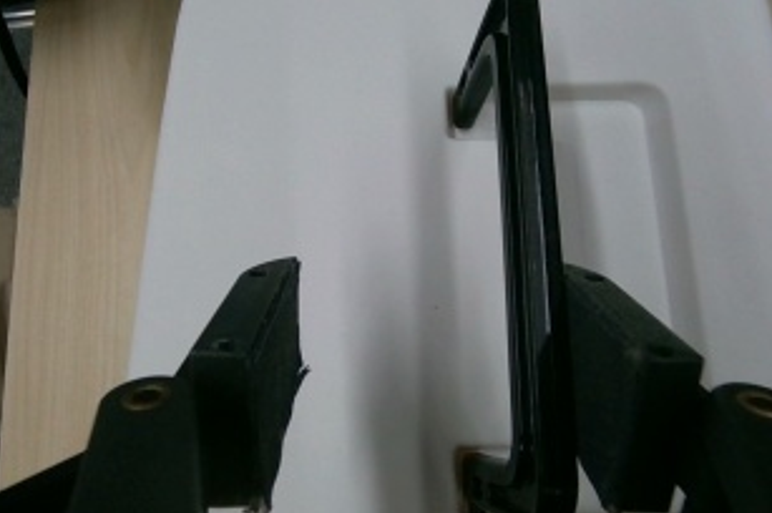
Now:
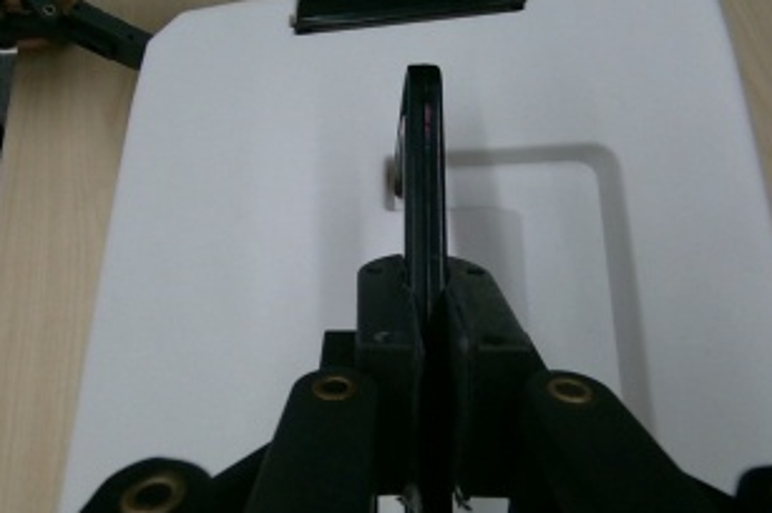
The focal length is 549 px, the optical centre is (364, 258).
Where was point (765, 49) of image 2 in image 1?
out of view
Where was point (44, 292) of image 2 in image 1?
[77, 238]
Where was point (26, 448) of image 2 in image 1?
[68, 392]
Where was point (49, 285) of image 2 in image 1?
[81, 230]
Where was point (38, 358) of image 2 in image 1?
[75, 303]
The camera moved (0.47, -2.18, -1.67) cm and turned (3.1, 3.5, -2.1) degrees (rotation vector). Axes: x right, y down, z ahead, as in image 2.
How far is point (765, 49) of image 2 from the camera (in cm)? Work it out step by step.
Match in image 1: out of view, so can't triangulate
Estimated depth ≈ 36.5 cm
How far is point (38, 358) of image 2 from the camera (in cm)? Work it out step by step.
Match in image 1: (75, 303)
Lens distortion: small
With the camera's turn undone = (75, 303) rotated by (-3.1, -3.5, 2.1) degrees = (27, 323)
Parallax in y = 323 − 358 = -35 px
Pixels from centre = 323 − 258 = 65 px
Depth = (focal length × move down − pixels from centre × move ahead) ÷ parallax = (549 × (-2.18) − 65 × (-1.67)) ÷ (-35) = (-1196.82 − (-108.55)) ÷ (-35) = -1088.27 ÷ (-35) = 31.1 cm
